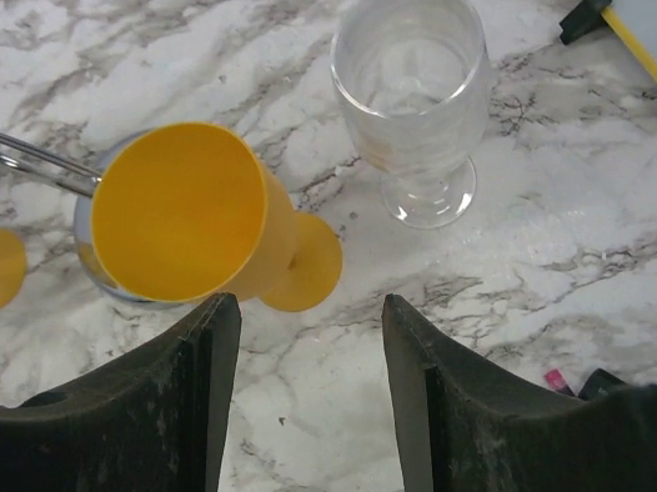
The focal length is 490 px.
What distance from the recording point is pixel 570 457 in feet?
0.132

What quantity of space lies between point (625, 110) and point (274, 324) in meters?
0.285

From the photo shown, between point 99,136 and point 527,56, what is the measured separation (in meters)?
0.358

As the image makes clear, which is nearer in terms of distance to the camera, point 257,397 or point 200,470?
point 200,470

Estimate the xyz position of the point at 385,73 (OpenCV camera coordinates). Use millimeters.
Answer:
(23, -71, 201)

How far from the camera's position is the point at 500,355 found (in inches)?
12.66

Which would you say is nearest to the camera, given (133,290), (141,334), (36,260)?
(133,290)

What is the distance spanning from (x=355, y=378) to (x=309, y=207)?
12.9 cm

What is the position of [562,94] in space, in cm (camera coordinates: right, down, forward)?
(16.4, -10.6, 34.0)

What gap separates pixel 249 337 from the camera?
14.38 inches

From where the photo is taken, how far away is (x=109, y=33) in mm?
448

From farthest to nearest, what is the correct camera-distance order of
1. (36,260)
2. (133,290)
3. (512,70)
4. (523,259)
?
(36,260)
(512,70)
(523,259)
(133,290)

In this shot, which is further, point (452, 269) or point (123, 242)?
point (452, 269)

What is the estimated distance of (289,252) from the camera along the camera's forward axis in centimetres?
23.7

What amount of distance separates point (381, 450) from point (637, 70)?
311mm

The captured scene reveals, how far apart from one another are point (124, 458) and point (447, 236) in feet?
0.981

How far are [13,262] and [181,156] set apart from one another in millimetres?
294

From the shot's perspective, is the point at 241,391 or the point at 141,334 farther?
the point at 141,334

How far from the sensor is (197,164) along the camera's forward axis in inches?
9.13

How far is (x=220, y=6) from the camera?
0.423m

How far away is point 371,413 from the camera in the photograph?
1.098ft

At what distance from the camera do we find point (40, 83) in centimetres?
45.8

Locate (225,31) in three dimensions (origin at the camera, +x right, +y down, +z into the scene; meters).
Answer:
(-0.089, -0.184, 0.417)
